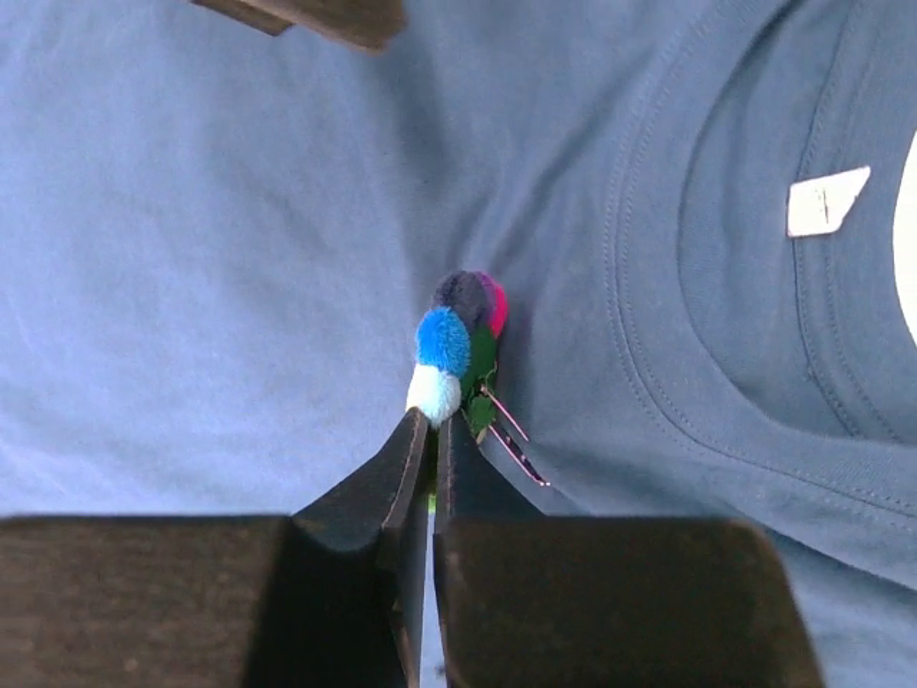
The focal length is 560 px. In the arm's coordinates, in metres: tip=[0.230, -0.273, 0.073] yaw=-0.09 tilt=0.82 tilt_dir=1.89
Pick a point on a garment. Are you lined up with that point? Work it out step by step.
Garment: at (239, 208)
Going straight down, the gripper lands at: (486, 395)
Error right in the picture: about -0.113 m
Error up in the picture: about 0.066 m
Picture right, in the arm's axes = (cos(yaw), sin(yaw)) = (cos(-0.09), sin(-0.09)) = (0.996, -0.090)
Picture up, in the arm's axes = (-sin(yaw), cos(yaw)) = (0.090, 0.996)
Move = error right * picture right + error up * picture up = -0.113 * (0.996, -0.090) + 0.066 * (0.090, 0.996) = (-0.107, 0.076) m
Target = tip + move = (0.230, -0.273) + (-0.107, 0.076) = (0.123, -0.197) m
Length of the move = sqrt((-0.107)^2 + 0.076^2) = 0.131 m
Lined up (within 0.02 m)? 0.131 >= 0.02, so no
